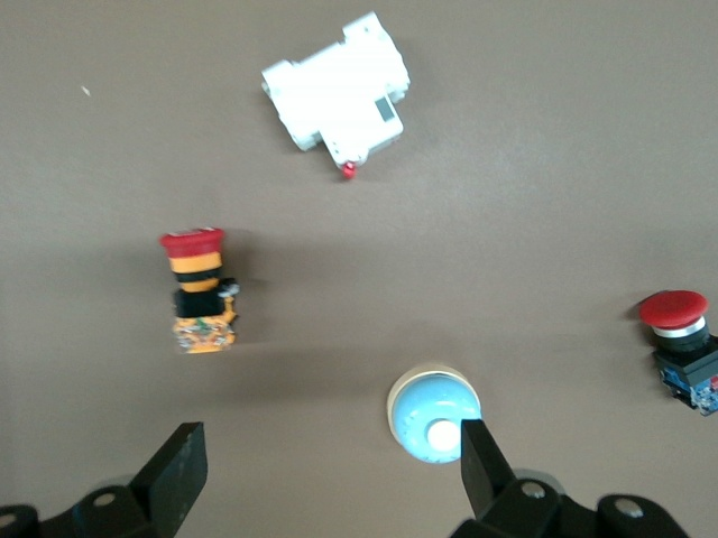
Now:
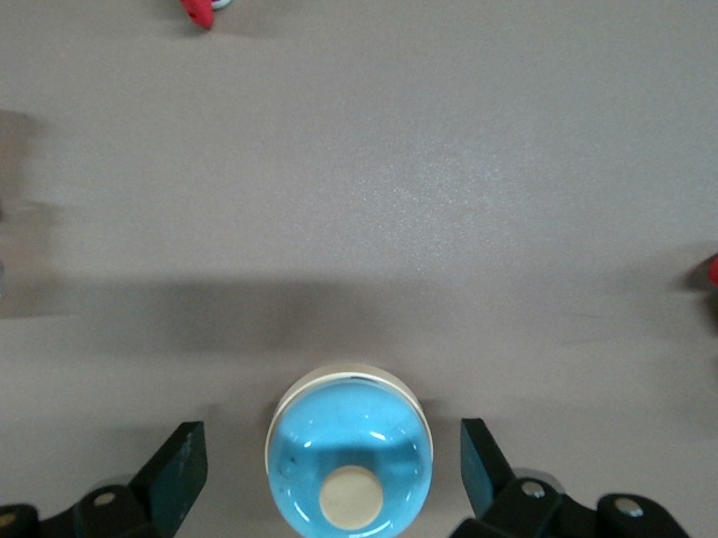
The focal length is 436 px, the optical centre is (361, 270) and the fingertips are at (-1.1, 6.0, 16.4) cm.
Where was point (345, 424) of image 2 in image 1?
[436, 399]
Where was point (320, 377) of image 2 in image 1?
[419, 373]
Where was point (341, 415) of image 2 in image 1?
[432, 394]
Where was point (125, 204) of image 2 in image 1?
[307, 279]
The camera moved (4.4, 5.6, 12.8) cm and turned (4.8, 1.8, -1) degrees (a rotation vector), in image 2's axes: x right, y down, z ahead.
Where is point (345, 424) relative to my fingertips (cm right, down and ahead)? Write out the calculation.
Match in image 1: (436, 399)
Lens distortion: small
With the camera's turn undone = (436, 399) rotated by (-4.8, -1.8, 1) degrees = (421, 440)
Parallax in x = 421 - 345 = 76 px
Pixels from centre = 421 - 361 = 60 px
Depth = (focal length * move right - pixels from centre * move ahead) / parallax = (436 * 4.4 - 60 * 12.8) / 76 = (1918.4 - 768) / 76 = 1150.4 / 76 = 15.1 cm
Right of the camera = (x - centre x) * depth / focal length = (345 - 361) * 15.1 / 436 = -0.6 cm
Down from the camera = (y - centre y) * depth / focal length = (424 - 270) * 15.1 / 436 = 5.3 cm
Offset = (right, down, depth) - fingertips = (-0.6, 5.3, 15.1) - (-1.1, 6.0, 16.4) = (0.5, -0.7, -1.3) cm
Between the fingers? yes
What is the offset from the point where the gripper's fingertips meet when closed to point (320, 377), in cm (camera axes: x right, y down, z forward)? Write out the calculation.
Match in image 1: (419, 373)
Lens distortion: small
With the camera's turn undone = (419, 373) rotated by (-4.8, -1.8, 1) degrees = (404, 413)
Parallax in x = 404 - 320 = 84 px
Pixels from centre = 404 - 361 = 43 px
Depth = (focal length * move right - pixels from centre * move ahead) / parallax = (436 * 4.4 - 43 * 12.8) / 84 = (1918.4 - 550.4) / 84 = 1368 / 84 = 16.3 cm
Right of the camera = (x - centre x) * depth / focal length = (320 - 361) * 16.3 / 436 = -1.5 cm
Down from the camera = (y - centre y) * depth / focal length = (377 - 270) * 16.3 / 436 = 4.0 cm
Offset = (right, down, depth) - fingertips = (-1.5, 4.0, 16.3) - (-1.1, 6.0, 16.4) = (-0.4, -2.0, -0.1) cm
Between the fingers? no
